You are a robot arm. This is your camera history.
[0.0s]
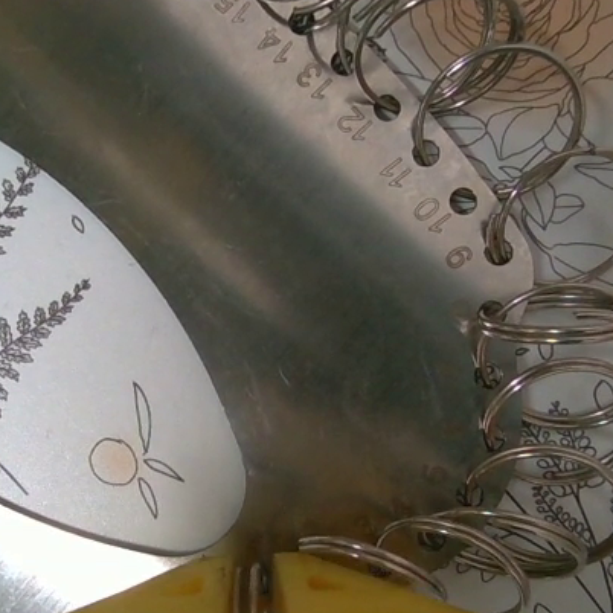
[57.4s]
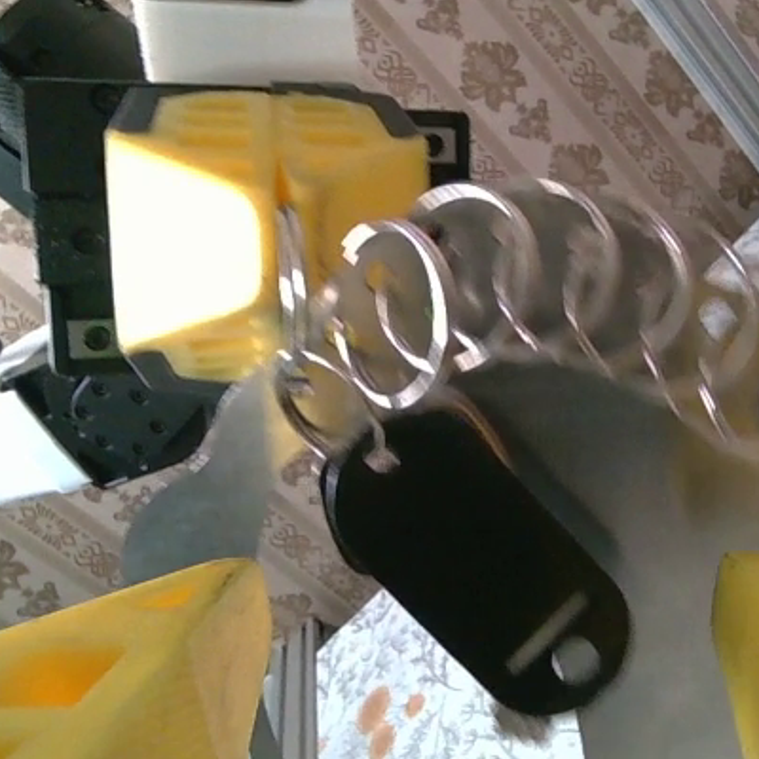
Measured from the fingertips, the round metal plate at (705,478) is 3.3 cm away.
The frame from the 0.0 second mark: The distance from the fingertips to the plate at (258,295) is 4.6 cm.
